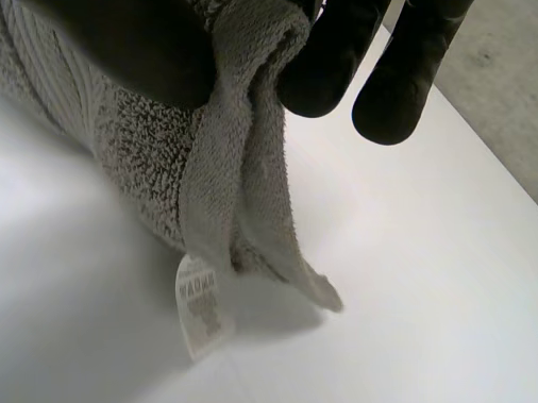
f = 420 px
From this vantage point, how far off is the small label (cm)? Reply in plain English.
From the lens, the small label is about 20.1 cm away.
